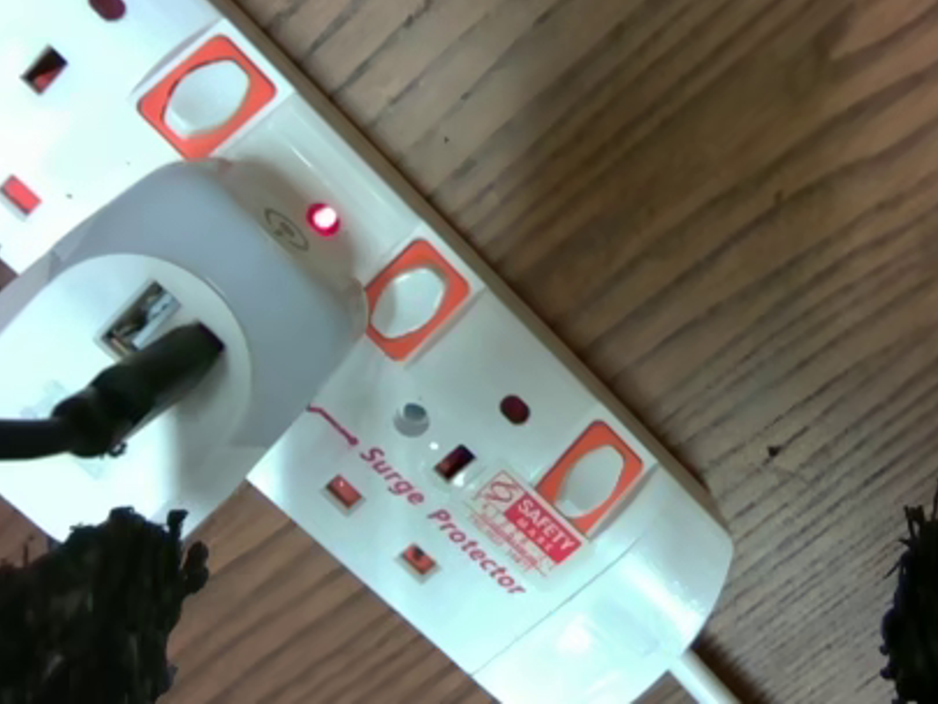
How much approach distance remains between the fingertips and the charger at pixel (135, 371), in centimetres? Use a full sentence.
Ignoring sideways offset, the charger at pixel (135, 371) is ahead of the fingertips along the gripper's axis by 1.3 cm.

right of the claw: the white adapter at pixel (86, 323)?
No.

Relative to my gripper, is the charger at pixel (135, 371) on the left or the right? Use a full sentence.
Horizontally, the charger at pixel (135, 371) is offset from the gripper to the left.

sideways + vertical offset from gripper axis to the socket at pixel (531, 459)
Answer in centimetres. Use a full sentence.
The alignment correction needed for the socket at pixel (531, 459) in the gripper's frame is 0.3 cm to the left and 2.9 cm down.

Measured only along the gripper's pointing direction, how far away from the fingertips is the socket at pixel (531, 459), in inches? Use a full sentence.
To be level with the socket at pixel (531, 459), the gripper must still advance 2.3 in.

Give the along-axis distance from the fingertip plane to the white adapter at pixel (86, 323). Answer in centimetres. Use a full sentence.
The remaining forward travel before the fingers are even with the white adapter at pixel (86, 323) is 3.1 cm.

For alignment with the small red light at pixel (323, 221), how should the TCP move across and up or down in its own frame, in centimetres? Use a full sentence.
The sideways and vertical offset from the gripper's axis to the small red light at pixel (323, 221) is 4.4 cm to the left and 2.1 cm up.

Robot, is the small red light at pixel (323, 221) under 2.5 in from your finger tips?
No.

